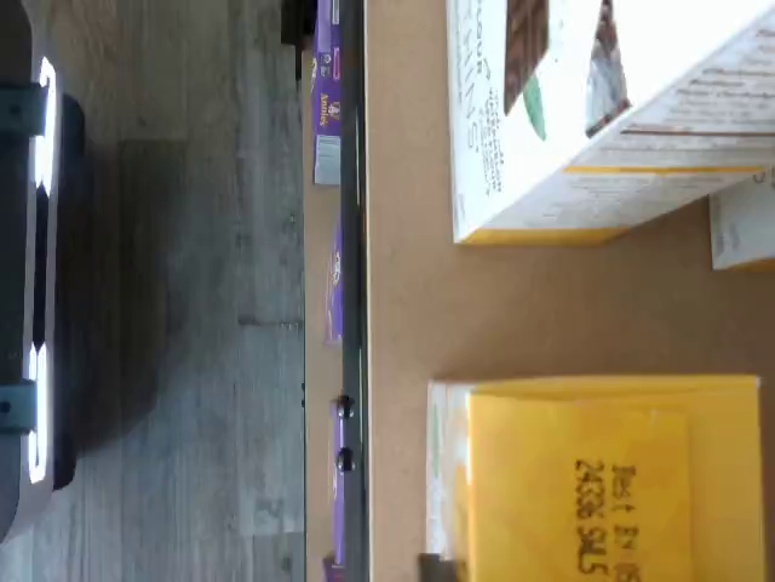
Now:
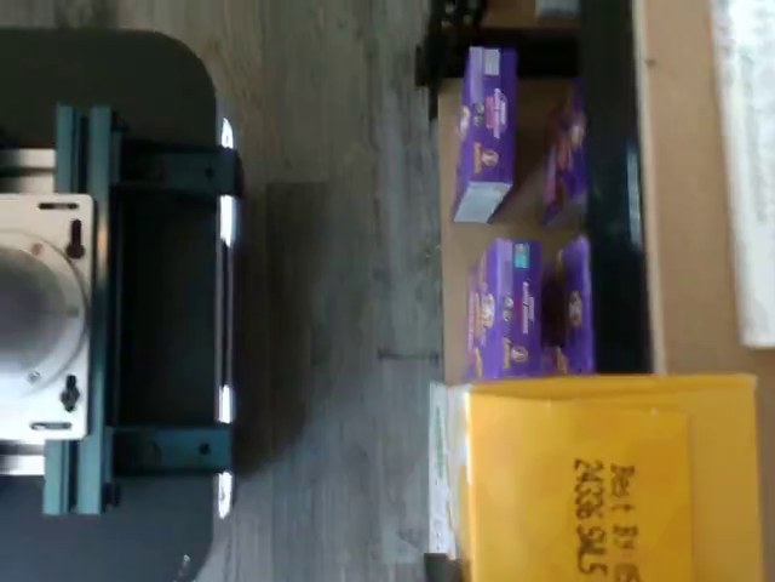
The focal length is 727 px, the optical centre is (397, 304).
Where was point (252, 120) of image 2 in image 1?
[105, 74]
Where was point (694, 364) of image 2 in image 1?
[406, 264]
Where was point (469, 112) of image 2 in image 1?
[316, 62]
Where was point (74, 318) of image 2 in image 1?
out of view
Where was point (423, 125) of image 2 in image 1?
[289, 84]
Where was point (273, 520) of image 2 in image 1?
[122, 494]
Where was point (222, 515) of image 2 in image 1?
[34, 481]
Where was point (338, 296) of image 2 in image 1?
[196, 260]
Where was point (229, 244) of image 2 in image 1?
[49, 191]
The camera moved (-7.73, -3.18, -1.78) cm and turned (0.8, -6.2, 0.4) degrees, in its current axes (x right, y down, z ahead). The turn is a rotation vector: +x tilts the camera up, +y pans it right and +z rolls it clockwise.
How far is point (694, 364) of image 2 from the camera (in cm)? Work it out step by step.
In image 1: (406, 264)
Lens distortion: small
Without the rotation = (406, 264) rotated by (-0.8, 6.2, -0.4) degrees = (485, 274)
Disparity in x = 485 − 694 = -209 px
Pixels from centre = 485 − 397 = 88 px
Depth = (focal length × move right − pixels from centre × move ahead) / disparity = (727 × (-7.73) − 88 × (-1.78)) / (-209) = (-5619.71 − (-156.64)) / (-209) = -5463.07 / (-209) = 26.1 cm
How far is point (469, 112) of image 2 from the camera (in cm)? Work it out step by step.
In image 1: (316, 62)
Lens distortion: small
Without the rotation = (316, 62) rotated by (-0.8, 6.2, -0.4) degrees = (394, 75)
Disparity in x = 394 − 469 = -75 px
Pixels from centre = 394 − 397 = -3 px
Depth = (focal length × move right − pixels from centre × move ahead) / disparity = (727 × (-7.73) − (-3) × (-1.78)) / (-75) = (-5619.71 − 5.34) / (-75) = -5625.05 / (-75) = 75.0 cm
